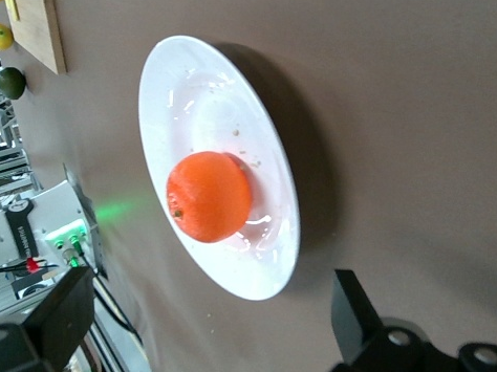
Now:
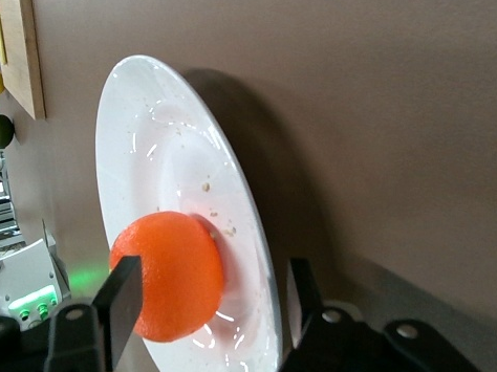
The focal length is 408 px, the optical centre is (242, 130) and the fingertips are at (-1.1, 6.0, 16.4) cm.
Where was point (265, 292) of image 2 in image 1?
[288, 205]
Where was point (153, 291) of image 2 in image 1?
[204, 207]
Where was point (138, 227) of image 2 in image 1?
[187, 164]
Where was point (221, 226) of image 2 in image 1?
[248, 161]
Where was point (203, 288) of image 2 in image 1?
[237, 205]
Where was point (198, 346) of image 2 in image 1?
[231, 248]
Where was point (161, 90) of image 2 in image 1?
[199, 60]
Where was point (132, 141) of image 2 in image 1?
[170, 98]
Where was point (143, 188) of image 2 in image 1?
[179, 134]
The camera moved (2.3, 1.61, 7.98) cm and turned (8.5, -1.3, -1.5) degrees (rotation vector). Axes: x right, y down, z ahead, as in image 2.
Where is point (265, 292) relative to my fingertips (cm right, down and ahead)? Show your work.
In image 1: (288, 205)
Lens distortion: small
With the camera's turn undone = (288, 205) rotated by (-8.5, 1.3, 1.5) degrees = (297, 272)
Parallax in x = 297 - 265 = 32 px
Pixels from centre = 297 - 242 = 55 px
Depth = (focal length × move right - pixels from centre × move ahead) / parallax = (408 × 2.3 - 55 × 7.98) / 32 = (938.4 - 438.9) / 32 = 499.5 / 32 = 15.6 cm
Right of the camera = (x - centre x) × depth / focal length = (265 - 242) × 15.6 / 408 = 0.9 cm
Down from the camera = (y - centre y) × depth / focal length = (292 - 130) × 15.6 / 408 = 6.2 cm
Offset = (right, down, depth) - fingertips = (0.9, 6.2, 15.6) - (-1.1, 6.0, 16.4) = (2.0, 0.2, -0.8) cm
Between the fingers? yes
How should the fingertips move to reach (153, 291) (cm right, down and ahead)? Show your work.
In image 1: (204, 207)
Lens distortion: small
With the camera's turn undone = (204, 207) rotated by (-8.5, 1.3, 1.5) degrees = (209, 271)
Parallax in x = 209 - 153 = 56 px
Pixels from centre = 209 - 242 = -33 px
Depth = (focal length × move right - pixels from centre × move ahead) / parallax = (408 × 2.3 - (-33) × 7.98) / 56 = (938.4 - (-263.34)) / 56 = 1201.74 / 56 = 21.5 cm
Right of the camera = (x - centre x) × depth / focal length = (153 - 242) × 21.5 / 408 = -4.7 cm
Down from the camera = (y - centre y) × depth / focal length = (291 - 130) × 21.5 / 408 = 8.5 cm
Offset = (right, down, depth) - fingertips = (-4.7, 8.5, 21.5) - (-1.1, 6.0, 16.4) = (-3.6, 2.5, 5.1) cm
Between the fingers? no
